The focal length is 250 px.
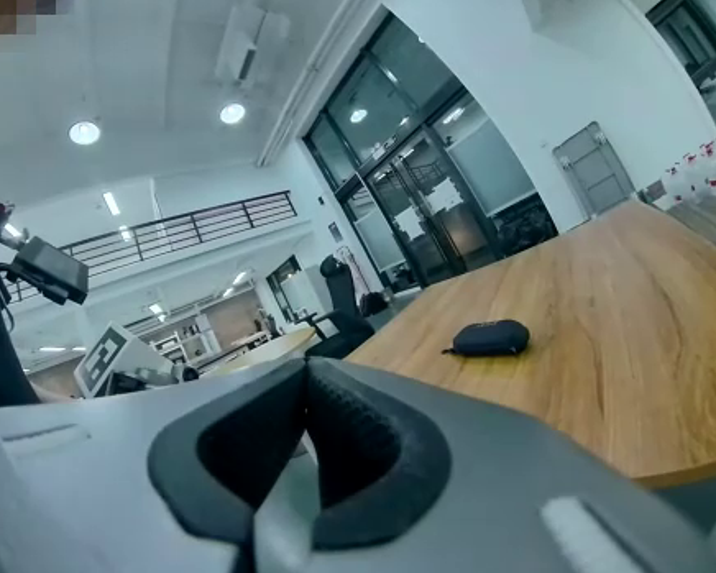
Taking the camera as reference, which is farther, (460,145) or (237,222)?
(237,222)

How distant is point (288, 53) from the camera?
2900 millimetres

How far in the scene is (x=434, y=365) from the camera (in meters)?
0.546

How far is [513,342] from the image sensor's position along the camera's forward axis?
405mm

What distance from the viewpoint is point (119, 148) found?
8.314ft

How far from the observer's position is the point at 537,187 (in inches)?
99.29

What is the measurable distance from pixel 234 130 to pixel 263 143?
32.28 inches

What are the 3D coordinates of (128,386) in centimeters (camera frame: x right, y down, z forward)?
(-19.3, 10.0, 16.1)

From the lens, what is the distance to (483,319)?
62.3 centimetres

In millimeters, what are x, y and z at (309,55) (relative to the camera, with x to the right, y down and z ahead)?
(-642, -3733, 2914)

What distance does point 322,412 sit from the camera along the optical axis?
0.313 ft

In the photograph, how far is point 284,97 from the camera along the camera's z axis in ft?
11.773

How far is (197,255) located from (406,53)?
4854mm

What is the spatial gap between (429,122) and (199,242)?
4.388 m

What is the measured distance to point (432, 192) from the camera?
3.658 meters

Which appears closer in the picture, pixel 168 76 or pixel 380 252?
pixel 168 76

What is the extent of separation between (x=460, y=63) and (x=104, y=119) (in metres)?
5.116

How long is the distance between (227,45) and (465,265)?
495.1 centimetres

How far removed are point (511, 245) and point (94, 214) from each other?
6.722 m

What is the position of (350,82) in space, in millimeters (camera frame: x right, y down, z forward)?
(6, -3554, 3502)
